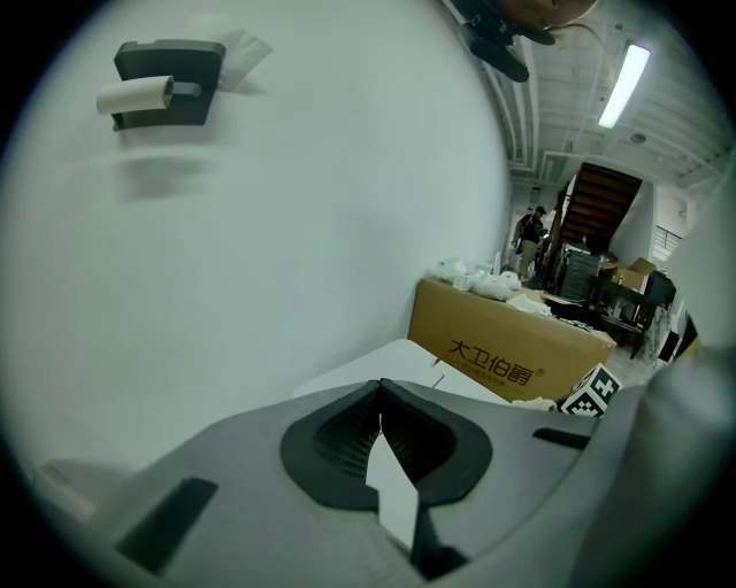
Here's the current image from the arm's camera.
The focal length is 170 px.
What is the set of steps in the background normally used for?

It is used for walking up or down between floors.

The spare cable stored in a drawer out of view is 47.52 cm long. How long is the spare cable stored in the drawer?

47.52 cm

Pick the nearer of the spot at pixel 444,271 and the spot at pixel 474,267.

the spot at pixel 444,271

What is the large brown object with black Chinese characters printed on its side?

A cardboard box

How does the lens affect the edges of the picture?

The wide fisheye view curves the scene and leaves the corners black.

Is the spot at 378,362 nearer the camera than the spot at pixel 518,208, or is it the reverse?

the spot at 378,362

